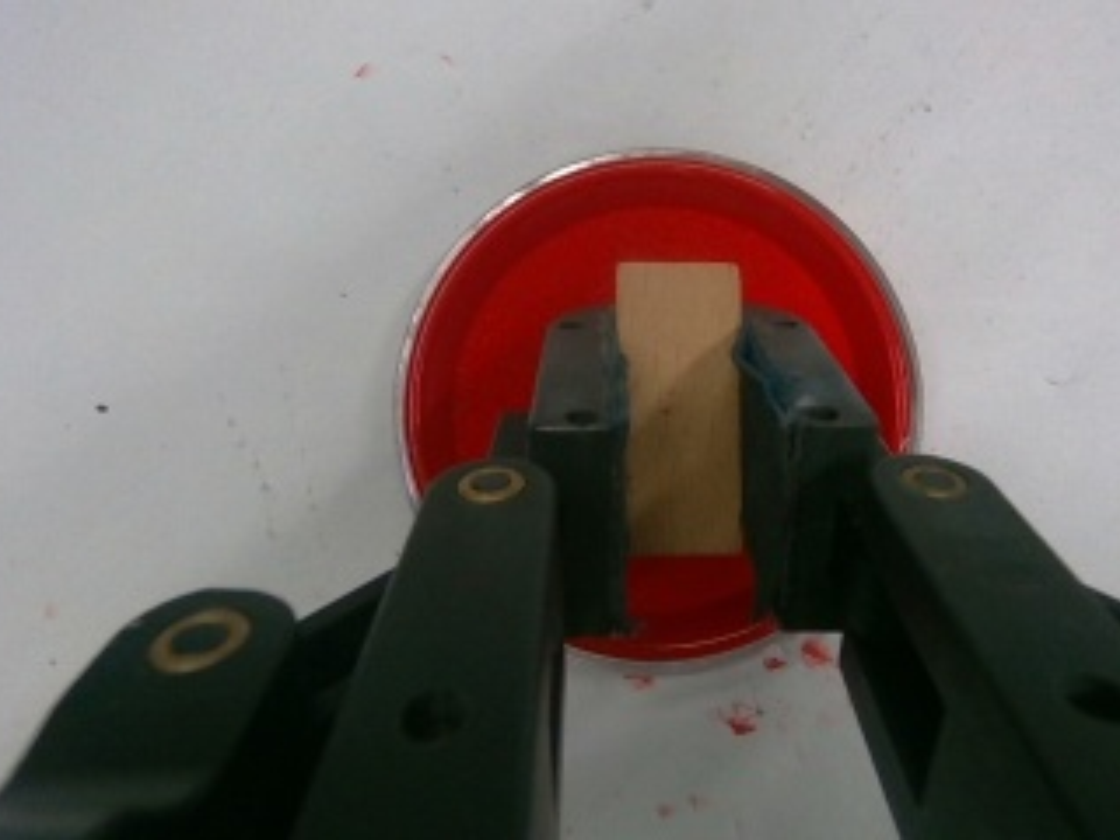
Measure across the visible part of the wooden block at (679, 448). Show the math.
Real size ≈ 3.9 cm
Endpoints: (679, 264), (679, 551)
Size in the image = 551 - 264 = 287 px
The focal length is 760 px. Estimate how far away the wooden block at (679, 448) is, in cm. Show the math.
Depth = focal length × real size / size in the image = 760 × 3.9 / 287 = 10.3 cm
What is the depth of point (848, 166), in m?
0.13
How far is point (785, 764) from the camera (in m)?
0.12
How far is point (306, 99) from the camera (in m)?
0.14
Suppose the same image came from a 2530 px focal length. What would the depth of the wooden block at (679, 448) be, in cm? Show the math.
Depth = focal length × real size / size in the image = 2530 × 3.9 / 287 = 34.4 cm
